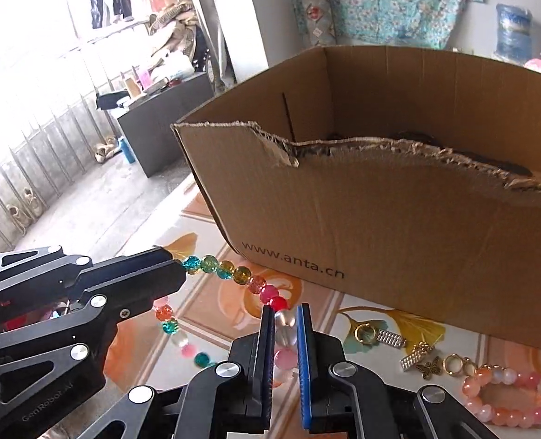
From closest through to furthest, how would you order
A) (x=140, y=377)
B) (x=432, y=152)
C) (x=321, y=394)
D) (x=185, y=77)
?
(x=321, y=394)
(x=432, y=152)
(x=140, y=377)
(x=185, y=77)

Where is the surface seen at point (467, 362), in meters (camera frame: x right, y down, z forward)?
(0.108, 0.077, 0.115)

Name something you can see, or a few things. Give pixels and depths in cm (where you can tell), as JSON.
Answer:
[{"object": "peach bracelet", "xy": [507, 396]}, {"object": "cardboard box", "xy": [421, 237], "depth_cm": 10.9}]

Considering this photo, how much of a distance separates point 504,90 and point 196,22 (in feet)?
6.65

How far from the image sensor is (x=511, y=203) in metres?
0.07

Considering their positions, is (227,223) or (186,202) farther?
(186,202)

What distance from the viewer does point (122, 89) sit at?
1.58 metres

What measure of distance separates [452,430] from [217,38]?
2.08 m

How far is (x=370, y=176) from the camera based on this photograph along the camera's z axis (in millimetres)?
104

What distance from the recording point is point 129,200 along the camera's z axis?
139.9cm

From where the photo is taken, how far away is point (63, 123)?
174.7 centimetres

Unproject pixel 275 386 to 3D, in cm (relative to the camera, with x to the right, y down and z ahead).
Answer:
(0.1, 9.1, 13.7)

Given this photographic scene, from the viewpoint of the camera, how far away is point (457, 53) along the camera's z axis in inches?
7.73

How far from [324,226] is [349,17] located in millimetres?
2133

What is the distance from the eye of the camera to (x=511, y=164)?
0.736 feet

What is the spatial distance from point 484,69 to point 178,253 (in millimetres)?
338

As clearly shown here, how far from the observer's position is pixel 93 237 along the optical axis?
4.099 feet

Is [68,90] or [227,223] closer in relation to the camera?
[227,223]
